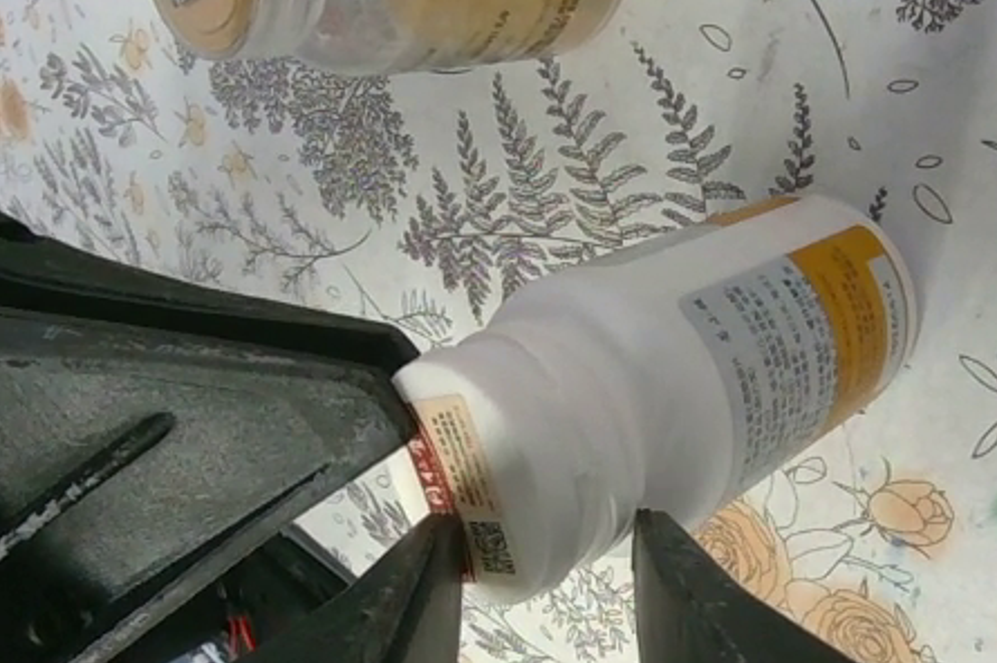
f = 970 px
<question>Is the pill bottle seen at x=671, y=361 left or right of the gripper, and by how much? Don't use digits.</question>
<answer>Two centimetres to the right.</answer>
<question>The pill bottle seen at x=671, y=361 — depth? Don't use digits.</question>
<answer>Fifteen centimetres.</answer>
